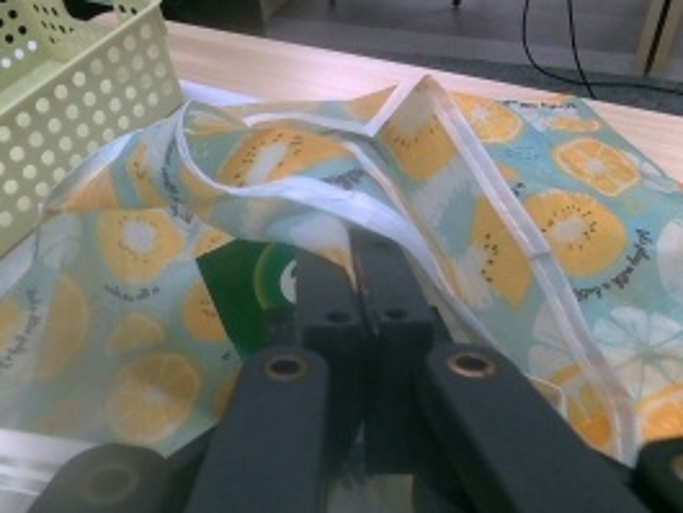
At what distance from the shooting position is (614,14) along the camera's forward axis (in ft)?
5.19

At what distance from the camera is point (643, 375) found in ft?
0.79

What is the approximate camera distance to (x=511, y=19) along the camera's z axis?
165.2cm

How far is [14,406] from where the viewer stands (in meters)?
0.24

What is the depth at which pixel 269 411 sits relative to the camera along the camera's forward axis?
0.209ft

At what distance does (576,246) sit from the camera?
28.0 centimetres

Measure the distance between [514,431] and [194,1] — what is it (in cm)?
138.1

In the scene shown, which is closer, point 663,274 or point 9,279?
point 663,274

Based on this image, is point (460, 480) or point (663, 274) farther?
point (663, 274)

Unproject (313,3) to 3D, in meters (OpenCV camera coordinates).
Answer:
(-0.100, -0.873, 1.911)

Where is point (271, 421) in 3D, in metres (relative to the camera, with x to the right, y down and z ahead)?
(-0.008, 0.018, 0.062)

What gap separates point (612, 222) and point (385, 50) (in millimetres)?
1496

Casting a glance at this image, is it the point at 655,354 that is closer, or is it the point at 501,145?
the point at 655,354

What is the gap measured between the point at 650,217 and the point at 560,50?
1.41 m

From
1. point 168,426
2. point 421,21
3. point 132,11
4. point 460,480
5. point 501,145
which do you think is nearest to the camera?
point 460,480

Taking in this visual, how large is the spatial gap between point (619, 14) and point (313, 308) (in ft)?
5.91

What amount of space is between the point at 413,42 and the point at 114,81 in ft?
4.71

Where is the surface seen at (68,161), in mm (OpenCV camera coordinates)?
(-183, -64, 357)

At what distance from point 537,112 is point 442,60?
1308 millimetres

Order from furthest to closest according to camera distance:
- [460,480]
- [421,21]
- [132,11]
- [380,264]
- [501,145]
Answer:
[421,21]
[132,11]
[501,145]
[380,264]
[460,480]

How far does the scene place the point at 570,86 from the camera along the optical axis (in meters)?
1.42

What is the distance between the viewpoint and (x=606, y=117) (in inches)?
15.02

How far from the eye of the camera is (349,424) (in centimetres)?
8.1
